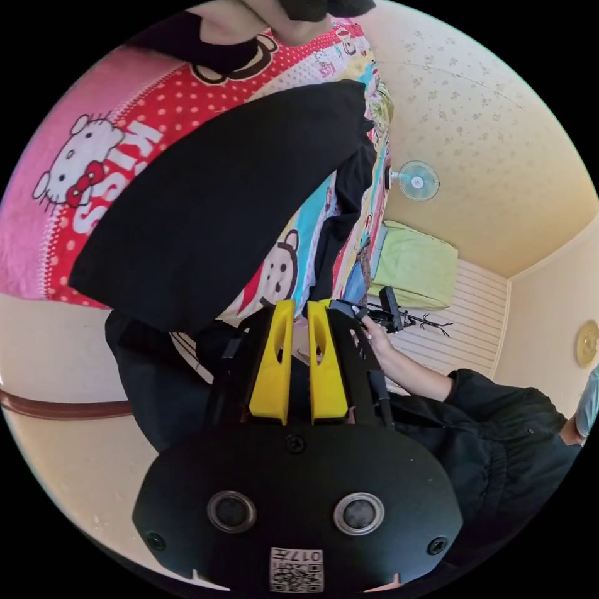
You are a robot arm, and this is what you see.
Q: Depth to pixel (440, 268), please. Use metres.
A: About 1.71 m.
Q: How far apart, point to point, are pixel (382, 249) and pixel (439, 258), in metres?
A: About 0.74 m.
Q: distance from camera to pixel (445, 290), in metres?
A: About 1.68 m.
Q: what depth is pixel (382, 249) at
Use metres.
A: About 1.93 m.
